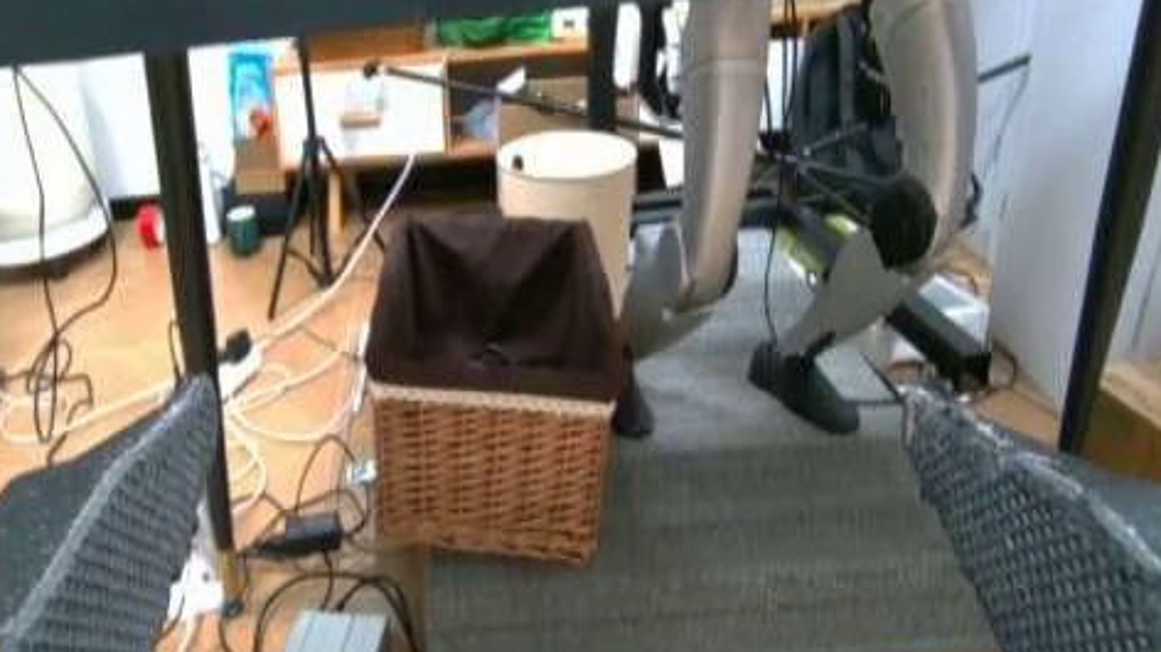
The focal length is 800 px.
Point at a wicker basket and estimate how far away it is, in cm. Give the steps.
Position in the image: (485, 471)
Opposite edges: (380, 464), (603, 483)
Size in the image = √((603 − 380)² + (483 − 464)²) = 224 px
Real size ≈ 28.8 cm
Distance = focal length × real size / size in the image = 800 × 28.8 / 224 = 102.9 cm
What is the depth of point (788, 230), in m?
1.938
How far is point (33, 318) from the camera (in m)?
2.099
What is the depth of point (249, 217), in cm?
232.0
